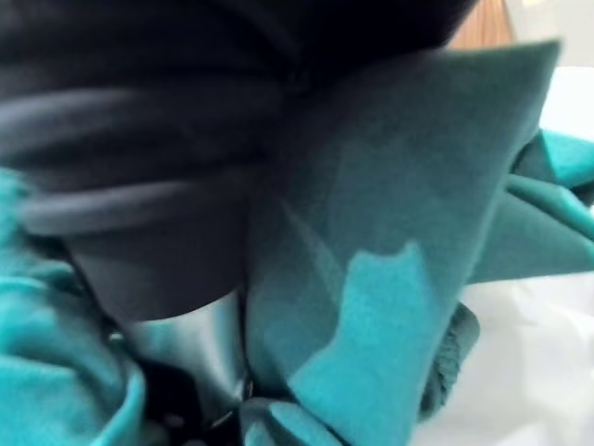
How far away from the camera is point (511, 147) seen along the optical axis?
0.204 ft

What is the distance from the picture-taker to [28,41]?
0.056 m

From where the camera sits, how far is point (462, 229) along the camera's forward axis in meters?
0.066

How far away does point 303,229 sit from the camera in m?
0.072

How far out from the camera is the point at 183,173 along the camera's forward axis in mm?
61

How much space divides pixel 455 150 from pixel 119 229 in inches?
3.02

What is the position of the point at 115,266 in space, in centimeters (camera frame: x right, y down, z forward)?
(-4.1, 1.0, 6.4)

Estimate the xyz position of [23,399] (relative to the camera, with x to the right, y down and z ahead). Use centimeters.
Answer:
(-5.6, 3.6, 5.5)

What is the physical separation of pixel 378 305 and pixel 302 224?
2.6 centimetres

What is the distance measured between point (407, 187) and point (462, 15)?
0.048m

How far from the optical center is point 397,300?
6.2 centimetres

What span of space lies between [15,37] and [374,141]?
8.0 centimetres

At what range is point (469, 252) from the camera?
0.062 m

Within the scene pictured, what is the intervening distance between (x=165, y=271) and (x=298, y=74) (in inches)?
2.21

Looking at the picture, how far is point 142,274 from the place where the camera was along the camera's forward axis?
2.55 inches

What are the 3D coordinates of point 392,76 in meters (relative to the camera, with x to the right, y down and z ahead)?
(0.023, -0.035, 0.071)

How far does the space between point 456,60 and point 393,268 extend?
49 millimetres

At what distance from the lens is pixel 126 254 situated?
0.207 feet
